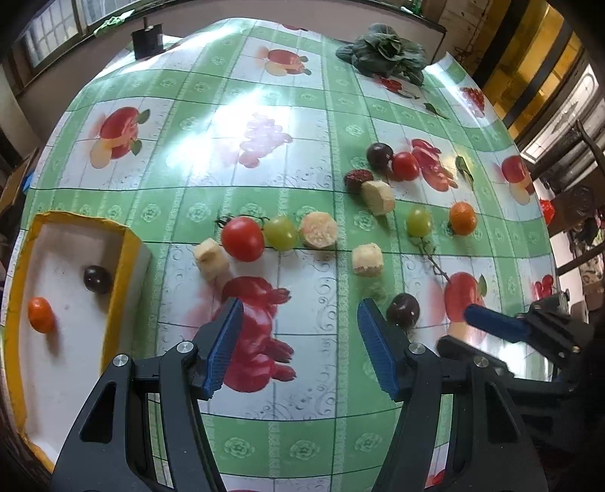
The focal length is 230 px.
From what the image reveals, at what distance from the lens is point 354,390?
0.150m

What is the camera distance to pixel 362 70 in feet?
1.051

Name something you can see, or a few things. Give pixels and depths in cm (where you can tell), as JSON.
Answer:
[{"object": "black box", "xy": [148, 40]}, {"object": "dark leafy vegetable", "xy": [381, 48]}, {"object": "yellow-rimmed white tray", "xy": [76, 222]}, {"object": "dark grape", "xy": [97, 278]}, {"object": "dark red date", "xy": [356, 178], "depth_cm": 20.1}, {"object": "green checked tablecloth", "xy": [183, 302], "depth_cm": 16.2}]

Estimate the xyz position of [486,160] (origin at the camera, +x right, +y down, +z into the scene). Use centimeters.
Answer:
(31.7, -14.7, 28.0)

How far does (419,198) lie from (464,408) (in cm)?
22.0

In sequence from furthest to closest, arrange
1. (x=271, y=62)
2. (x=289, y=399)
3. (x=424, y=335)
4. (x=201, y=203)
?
(x=271, y=62)
(x=201, y=203)
(x=424, y=335)
(x=289, y=399)

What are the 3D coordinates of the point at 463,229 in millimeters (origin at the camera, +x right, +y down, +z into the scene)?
(168, -18, 196)

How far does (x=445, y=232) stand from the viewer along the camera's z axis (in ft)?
0.700

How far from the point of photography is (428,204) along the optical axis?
0.737ft

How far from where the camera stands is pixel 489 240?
219 millimetres

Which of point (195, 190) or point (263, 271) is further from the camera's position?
point (195, 190)

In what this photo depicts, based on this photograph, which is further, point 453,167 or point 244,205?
point 453,167

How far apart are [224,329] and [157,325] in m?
0.106

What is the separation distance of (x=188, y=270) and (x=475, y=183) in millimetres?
367

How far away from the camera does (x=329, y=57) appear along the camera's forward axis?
1.098 ft

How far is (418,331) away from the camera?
6.79 inches

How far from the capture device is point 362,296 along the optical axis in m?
0.180

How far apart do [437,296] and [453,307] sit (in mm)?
24
